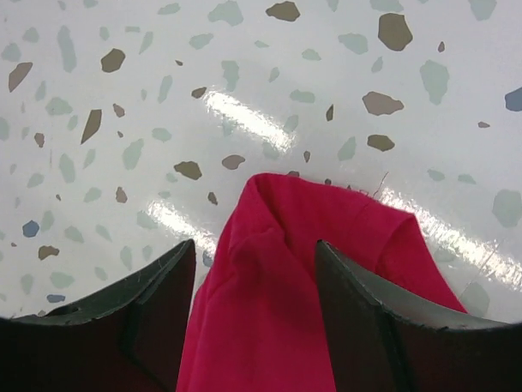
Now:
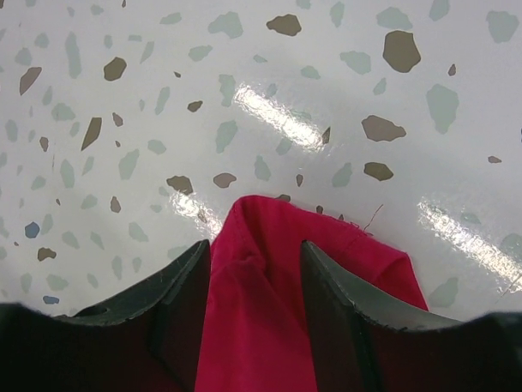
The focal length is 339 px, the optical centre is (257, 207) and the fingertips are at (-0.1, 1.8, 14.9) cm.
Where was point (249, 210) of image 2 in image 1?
[261, 187]
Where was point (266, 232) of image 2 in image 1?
[280, 208]
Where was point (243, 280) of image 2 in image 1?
[264, 250]
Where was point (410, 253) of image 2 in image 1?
[415, 213]
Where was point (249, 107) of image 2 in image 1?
[254, 91]
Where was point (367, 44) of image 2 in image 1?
[363, 26]
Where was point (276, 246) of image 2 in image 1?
[292, 217]
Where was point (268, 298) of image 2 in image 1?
[289, 265]
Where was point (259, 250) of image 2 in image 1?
[277, 222]
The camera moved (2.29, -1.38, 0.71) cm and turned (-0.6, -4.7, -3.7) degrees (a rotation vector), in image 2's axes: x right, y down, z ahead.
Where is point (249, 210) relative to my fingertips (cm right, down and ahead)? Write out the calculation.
Match in image 1: (261, 187)
Lens distortion: small
Corrected for the turn = (261, 187) rotated by (0.6, 4.7, 3.7) degrees = (290, 185)
Shift in x = 290 - 249 = 41 px
Pixels from centre = 290 - 257 = 33 px
Depth = (focal length * move right - pixels from centre * move ahead) / shift = (339 * 2.29 - 33 * 0.71) / 41 = (776.31 - 23.43) / 41 = 752.88 / 41 = 18.4 cm
Right of the camera = (x - centre x) * depth / focal length = (249 - 257) * 18.4 / 339 = -0.4 cm
Down from the camera = (y - centre y) * depth / focal length = (210 - 207) * 18.4 / 339 = 0.2 cm
From the fingertips = (right, down, depth) - fingertips = (-0.4, 0.2, 18.4) - (-0.1, 1.8, 14.9) = (-0.3, -1.6, 3.5) cm
Between the fingers? no
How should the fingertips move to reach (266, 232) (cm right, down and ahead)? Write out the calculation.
Match in image 1: (280, 208)
Lens distortion: small
Corrected for the turn = (280, 208) rotated by (0.6, 4.7, 3.7) degrees = (308, 207)
Shift in x = 308 - 266 = 42 px
Pixels from centre = 308 - 257 = 51 px
Depth = (focal length * move right - pixels from centre * move ahead) / shift = (339 * 2.29 - 51 * 0.71) / 42 = (776.31 - 36.21) / 42 = 740.1 / 42 = 17.6 cm
Right of the camera = (x - centre x) * depth / focal length = (266 - 257) * 17.6 / 339 = 0.5 cm
Down from the camera = (y - centre y) * depth / focal length = (232 - 207) * 17.6 / 339 = 1.3 cm
From the fingertips = (right, down, depth) - fingertips = (0.5, 1.3, 17.6) - (-0.1, 1.8, 14.9) = (0.6, -0.5, 2.7) cm
Between the fingers? no
